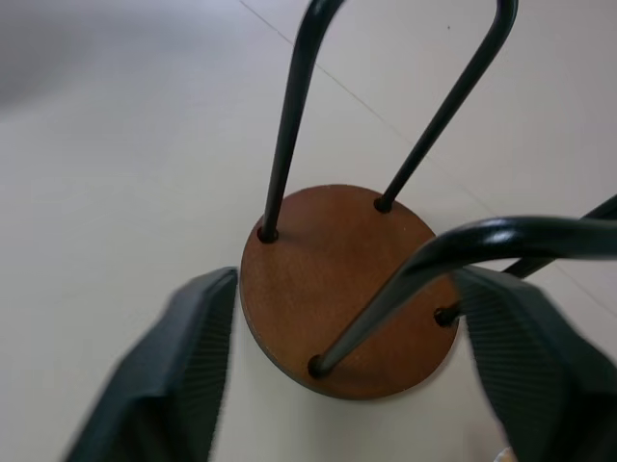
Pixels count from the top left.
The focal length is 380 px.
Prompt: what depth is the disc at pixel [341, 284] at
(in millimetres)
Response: 178 mm

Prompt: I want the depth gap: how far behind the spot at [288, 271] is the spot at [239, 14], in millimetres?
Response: 107 mm

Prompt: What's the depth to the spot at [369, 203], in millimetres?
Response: 205 mm

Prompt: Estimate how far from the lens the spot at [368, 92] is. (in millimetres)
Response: 263 mm

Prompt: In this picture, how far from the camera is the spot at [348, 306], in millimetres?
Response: 174 mm

